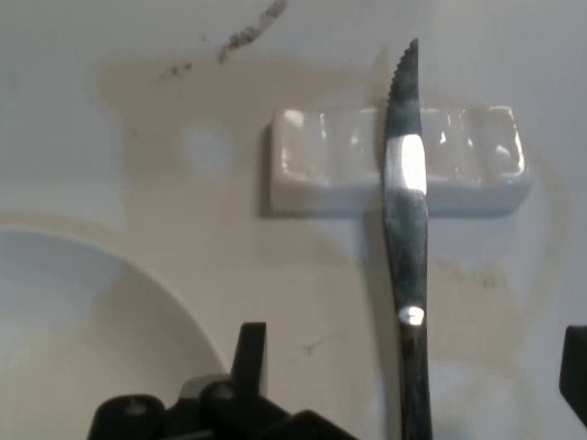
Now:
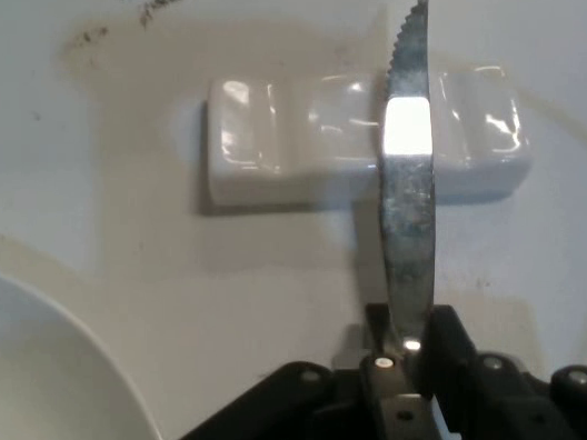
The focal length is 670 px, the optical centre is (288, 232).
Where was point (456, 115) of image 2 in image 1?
[471, 143]
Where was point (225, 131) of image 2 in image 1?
[284, 149]
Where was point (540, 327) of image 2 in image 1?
[534, 319]
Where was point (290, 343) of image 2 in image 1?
[329, 321]
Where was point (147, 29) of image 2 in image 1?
[223, 66]
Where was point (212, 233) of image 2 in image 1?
[270, 231]
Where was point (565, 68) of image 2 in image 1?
[566, 110]
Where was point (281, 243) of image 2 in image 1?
[325, 241]
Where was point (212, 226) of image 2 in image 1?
[270, 225]
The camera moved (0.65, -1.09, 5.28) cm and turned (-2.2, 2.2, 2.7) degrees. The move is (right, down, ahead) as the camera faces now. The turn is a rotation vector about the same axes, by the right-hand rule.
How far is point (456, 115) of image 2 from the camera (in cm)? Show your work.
Match in image 1: (471, 143)
Lens distortion: small
Corrected for the turn = (471, 143) rotated by (2.2, -2.2, -2.7) degrees = (440, 110)
Disparity in x = 440 - 456 = -16 px
Pixels from centre = 440 - 288 = 152 px
Depth = (focal length * move right - pixels from centre * move ahead) / disparity = (670 * 0.65 - 152 * 5.28) / (-16) = (435.5 - 802.56) / (-16) = -367.06 / (-16) = 22.9 cm
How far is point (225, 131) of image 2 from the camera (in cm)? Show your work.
Match in image 1: (284, 149)
Lens distortion: small
Corrected for the turn = (284, 149) rotated by (2.2, -2.2, -2.7) degrees = (254, 124)
Disparity in x = 254 - 225 = 29 px
Pixels from centre = 254 - 288 = -34 px
Depth = (focal length * move right - pixels from centre * move ahead) / disparity = (670 * 0.65 - (-34) * 5.28) / 29 = (435.5 - (-179.52)) / 29 = 615.02 / 29 = 21.2 cm
